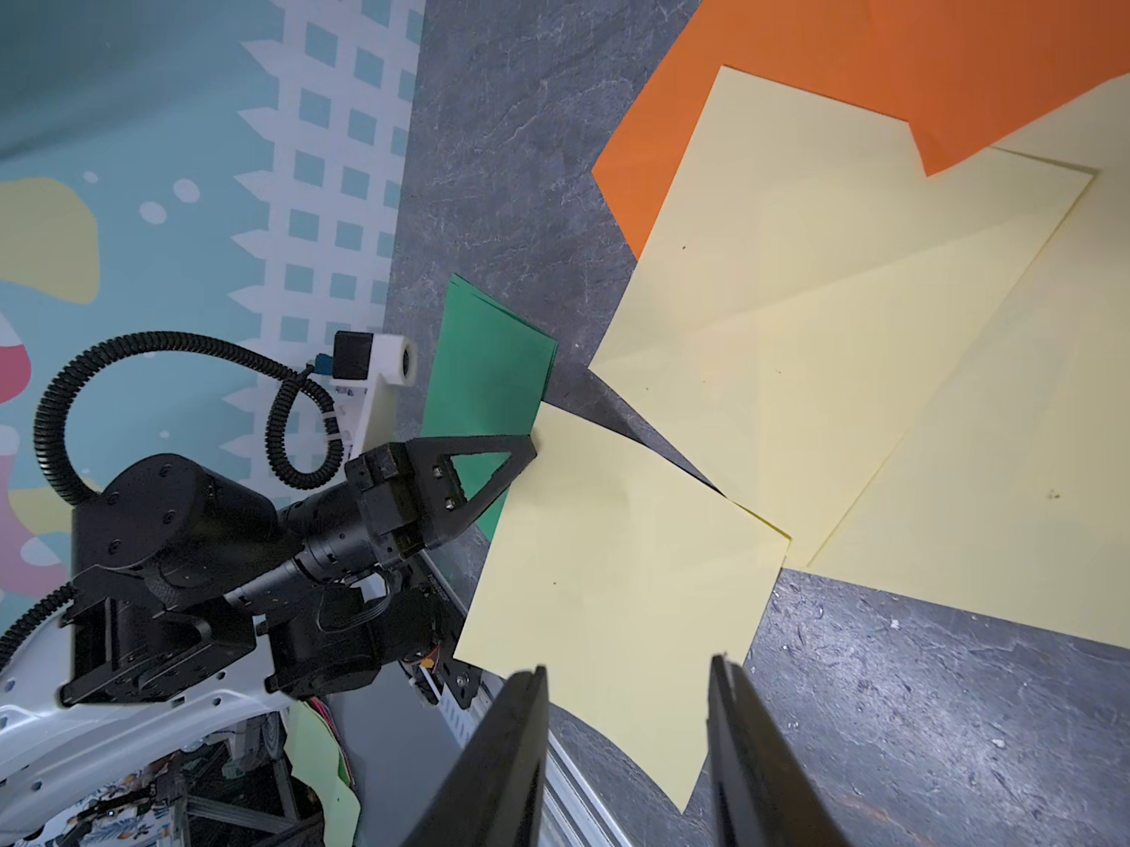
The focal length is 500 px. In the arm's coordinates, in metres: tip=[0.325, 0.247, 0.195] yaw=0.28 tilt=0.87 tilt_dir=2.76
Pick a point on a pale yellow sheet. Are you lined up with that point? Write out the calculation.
Pale yellow sheet: pixel (632, 568)
Where the gripper would land, going straight down: (894, 559)
Offset right in the picture ≈ -0.165 m
Offset up in the picture ≈ -0.031 m
Picture right, in the arm's axes = (cos(yaw), sin(yaw)) = (cos(0.28), sin(0.28)) = (0.961, 0.276)
Picture up, in the arm's axes = (-sin(yaw), cos(yaw)) = (-0.276, 0.961)
Move = offset right * picture right + offset up * picture up = -0.165 * (0.961, 0.276) + (-0.031) * (-0.276, 0.961) = (-0.150, -0.075) m
New position = tip + move = (0.325, 0.247) + (-0.150, -0.075) = (0.175, 0.172) m
Length of the move = sqrt((-0.150)^2 + (-0.075)^2) = 0.168 m
Lined up (within 0.02 m)? 0.168 >= 0.02, so no
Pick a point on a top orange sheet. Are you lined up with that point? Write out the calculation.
Top orange sheet: pixel (967, 69)
Where the gripper would land, going straight down: (894, 559)
Offset right in the picture ≈ 0.032 m
Offset up in the picture ≈ 0.197 m
Picture right, in the arm's axes = (cos(yaw), sin(yaw)) = (cos(0.28), sin(0.28)) = (0.961, 0.276)
Picture up, in the arm's axes = (-sin(yaw), cos(yaw)) = (-0.276, 0.961)
Move = offset right * picture right + offset up * picture up = 0.032 * (0.961, 0.276) + 0.197 * (-0.276, 0.961) = (-0.024, 0.198) m
New position = tip + move = (0.325, 0.247) + (-0.024, 0.198) = (0.301, 0.445) m
Length of the move = sqrt((-0.024)^2 + 0.198^2) = 0.199 m
Lined up (within 0.02 m)? 0.199 >= 0.02, so no
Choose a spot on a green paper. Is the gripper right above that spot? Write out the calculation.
Green paper: pixel (493, 359)
Where the gripper would land, going straight down: (894, 559)
Offset right in the picture ≈ -0.333 m
Offset up in the picture ≈ 0.122 m
Picture right, in the arm's axes = (cos(yaw), sin(yaw)) = (cos(0.28), sin(0.28)) = (0.961, 0.276)
Picture up, in the arm's axes = (-sin(yaw), cos(yaw)) = (-0.276, 0.961)
Move = offset right * picture right + offset up * picture up = -0.333 * (0.961, 0.276) + 0.122 * (-0.276, 0.961) = (-0.354, 0.025) m
New position = tip + move = (0.325, 0.247) + (-0.354, 0.025) = (-0.029, 0.272) m
Length of the move = sqrt((-0.354)^2 + 0.025^2) = 0.355 m
Lined up (within 0.02 m)? 0.355 >= 0.02, so no
